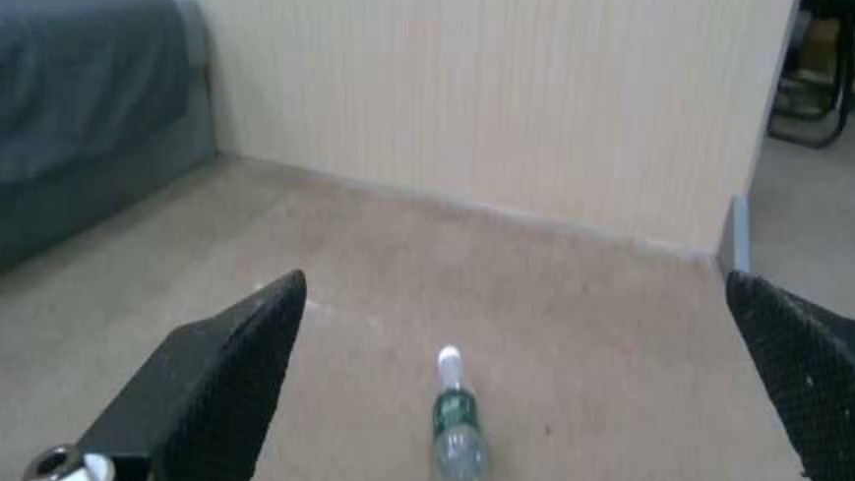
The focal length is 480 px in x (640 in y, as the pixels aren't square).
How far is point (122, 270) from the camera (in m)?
0.841
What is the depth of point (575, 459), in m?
0.599
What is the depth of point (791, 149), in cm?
181.7
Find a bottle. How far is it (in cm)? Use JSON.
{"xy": [457, 433], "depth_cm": 52.3}
